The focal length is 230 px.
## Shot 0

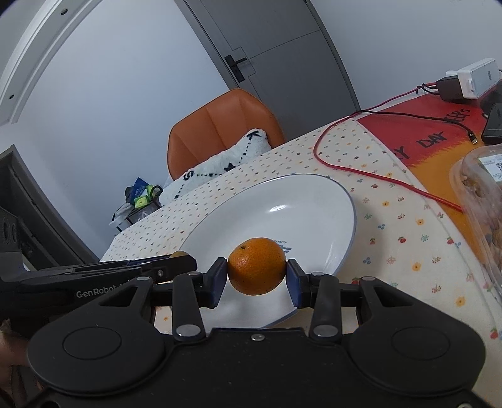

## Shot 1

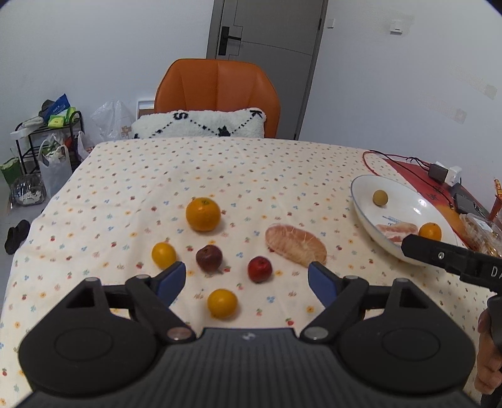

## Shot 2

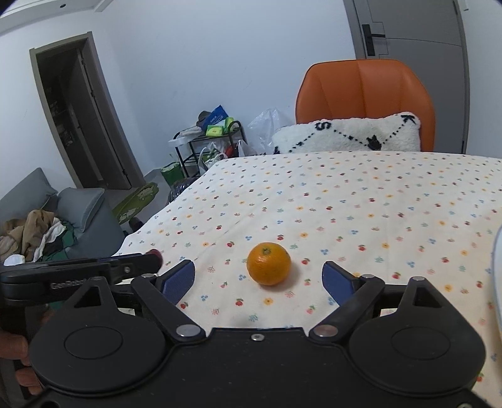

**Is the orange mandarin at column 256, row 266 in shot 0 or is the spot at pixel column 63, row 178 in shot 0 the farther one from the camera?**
spot at pixel column 63, row 178 in shot 0

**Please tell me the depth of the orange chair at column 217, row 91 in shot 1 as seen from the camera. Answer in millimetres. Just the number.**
832

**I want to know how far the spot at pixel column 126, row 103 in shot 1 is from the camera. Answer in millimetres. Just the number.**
1498

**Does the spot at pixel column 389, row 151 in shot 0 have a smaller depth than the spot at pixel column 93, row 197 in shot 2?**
Yes.

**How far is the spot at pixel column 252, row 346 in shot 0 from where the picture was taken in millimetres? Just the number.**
52

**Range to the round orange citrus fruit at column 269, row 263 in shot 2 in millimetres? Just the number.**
191

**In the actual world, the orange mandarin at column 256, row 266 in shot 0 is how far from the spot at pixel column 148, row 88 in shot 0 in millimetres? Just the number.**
2006

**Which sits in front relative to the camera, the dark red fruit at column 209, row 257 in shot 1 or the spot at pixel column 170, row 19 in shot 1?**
dark red fruit at column 209, row 257 in shot 1

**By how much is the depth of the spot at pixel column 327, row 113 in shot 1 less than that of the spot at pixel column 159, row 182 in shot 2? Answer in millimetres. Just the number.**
900

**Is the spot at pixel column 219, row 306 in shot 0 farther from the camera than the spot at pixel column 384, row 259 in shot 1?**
No.

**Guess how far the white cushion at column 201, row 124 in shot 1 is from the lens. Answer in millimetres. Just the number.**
732

